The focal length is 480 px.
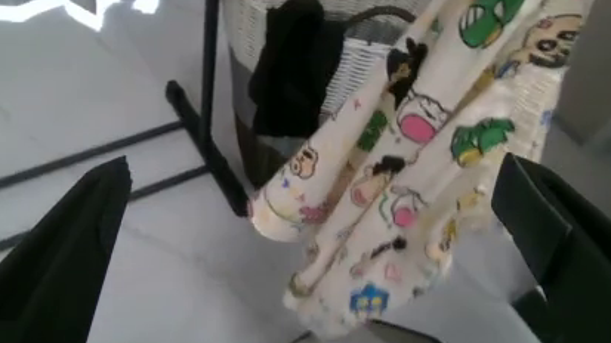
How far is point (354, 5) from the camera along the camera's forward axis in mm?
987

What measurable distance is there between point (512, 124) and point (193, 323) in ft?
2.373

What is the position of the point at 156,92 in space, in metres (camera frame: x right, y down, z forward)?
(-0.370, -0.196, 1.179)

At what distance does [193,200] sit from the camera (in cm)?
102.5

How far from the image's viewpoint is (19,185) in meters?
0.957

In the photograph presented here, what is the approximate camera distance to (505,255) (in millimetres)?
1109

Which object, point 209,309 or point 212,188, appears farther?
point 212,188

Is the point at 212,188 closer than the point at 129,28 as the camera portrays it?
Yes

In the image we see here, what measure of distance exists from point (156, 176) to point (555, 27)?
35.46 inches

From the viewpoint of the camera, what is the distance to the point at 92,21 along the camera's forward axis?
1240 millimetres

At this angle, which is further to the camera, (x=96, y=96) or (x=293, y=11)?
(x=96, y=96)

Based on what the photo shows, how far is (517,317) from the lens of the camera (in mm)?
1023

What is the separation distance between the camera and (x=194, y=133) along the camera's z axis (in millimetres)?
1120

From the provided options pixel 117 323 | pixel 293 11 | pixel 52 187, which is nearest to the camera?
pixel 293 11

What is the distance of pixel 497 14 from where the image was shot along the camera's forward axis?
0.916ft

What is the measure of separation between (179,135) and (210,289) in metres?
0.390

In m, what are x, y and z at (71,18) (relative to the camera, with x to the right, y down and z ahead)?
(-0.613, -0.402, 1.231)

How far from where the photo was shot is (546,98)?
0.302 meters

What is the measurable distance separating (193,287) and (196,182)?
0.805ft

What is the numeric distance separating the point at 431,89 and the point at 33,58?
1134 mm

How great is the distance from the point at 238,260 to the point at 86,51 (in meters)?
0.686

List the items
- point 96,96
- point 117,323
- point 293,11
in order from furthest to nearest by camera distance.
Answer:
point 96,96 → point 117,323 → point 293,11

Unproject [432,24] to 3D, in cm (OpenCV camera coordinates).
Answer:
(8.3, -9.6, 32.1)
